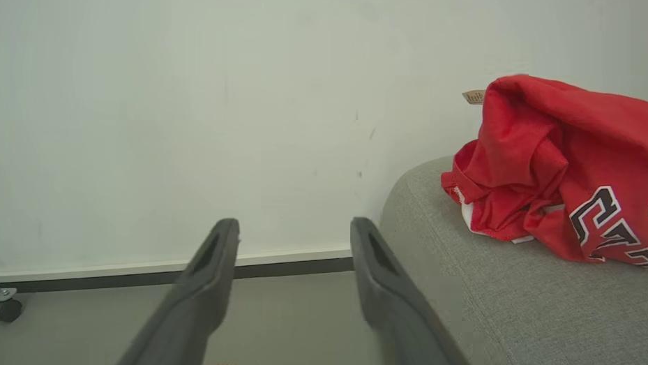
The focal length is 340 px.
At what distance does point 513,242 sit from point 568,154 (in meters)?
0.093

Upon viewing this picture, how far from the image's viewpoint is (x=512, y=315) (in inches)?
10.84

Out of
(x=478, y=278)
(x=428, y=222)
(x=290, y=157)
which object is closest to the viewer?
(x=478, y=278)

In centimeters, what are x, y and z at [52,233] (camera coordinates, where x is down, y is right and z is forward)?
(11.7, -64.4, 74.0)

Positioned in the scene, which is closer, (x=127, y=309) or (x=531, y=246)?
(x=531, y=246)

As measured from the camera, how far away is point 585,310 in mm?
255

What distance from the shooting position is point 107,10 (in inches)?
22.28

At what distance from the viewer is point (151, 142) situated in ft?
2.173

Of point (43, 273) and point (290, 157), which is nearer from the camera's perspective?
point (290, 157)

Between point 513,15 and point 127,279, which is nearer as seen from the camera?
point 513,15

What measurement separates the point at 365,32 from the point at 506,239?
421 mm

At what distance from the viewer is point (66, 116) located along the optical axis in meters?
0.634

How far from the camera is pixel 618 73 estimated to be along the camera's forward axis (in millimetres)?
630

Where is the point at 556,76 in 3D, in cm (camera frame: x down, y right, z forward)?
(-18.9, 41.6, 63.4)

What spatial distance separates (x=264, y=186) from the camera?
0.710 metres

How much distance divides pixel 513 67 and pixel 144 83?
662mm

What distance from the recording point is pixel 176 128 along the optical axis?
65.3cm

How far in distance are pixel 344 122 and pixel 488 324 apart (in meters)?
0.456

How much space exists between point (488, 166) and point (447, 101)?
1.170ft

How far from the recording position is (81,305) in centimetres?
75.9

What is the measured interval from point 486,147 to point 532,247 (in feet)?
0.349

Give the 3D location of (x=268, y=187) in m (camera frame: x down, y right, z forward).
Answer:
(0.011, -0.118, 0.712)

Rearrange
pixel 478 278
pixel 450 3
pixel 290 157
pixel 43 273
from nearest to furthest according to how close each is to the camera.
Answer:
pixel 478 278 → pixel 450 3 → pixel 290 157 → pixel 43 273
